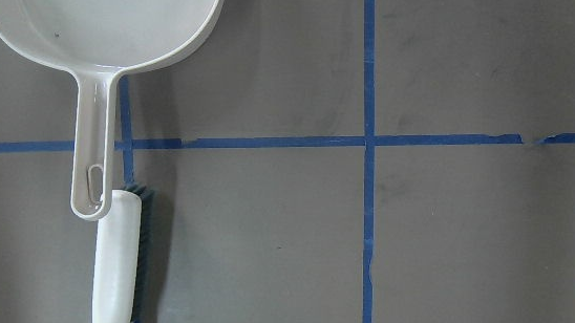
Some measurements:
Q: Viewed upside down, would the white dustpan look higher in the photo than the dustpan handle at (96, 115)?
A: no
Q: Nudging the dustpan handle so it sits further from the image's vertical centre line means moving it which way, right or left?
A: left
